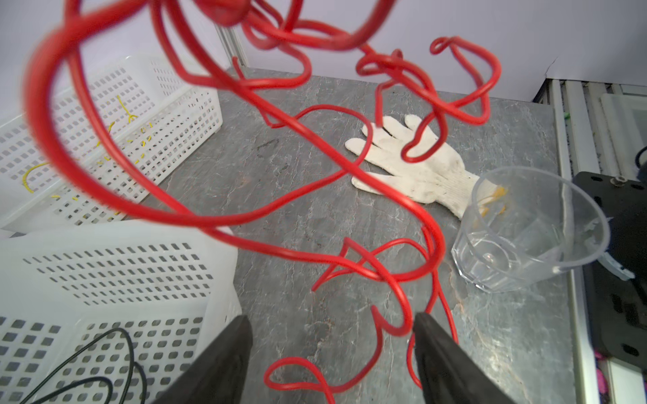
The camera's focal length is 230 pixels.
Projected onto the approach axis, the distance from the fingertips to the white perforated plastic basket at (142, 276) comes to 104 mm.
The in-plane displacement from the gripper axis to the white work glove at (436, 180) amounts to 145 mm right and 25 mm down.
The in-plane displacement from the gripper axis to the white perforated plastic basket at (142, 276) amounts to 176 mm left and 73 mm down.
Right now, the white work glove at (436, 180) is 258 mm from the gripper tips.
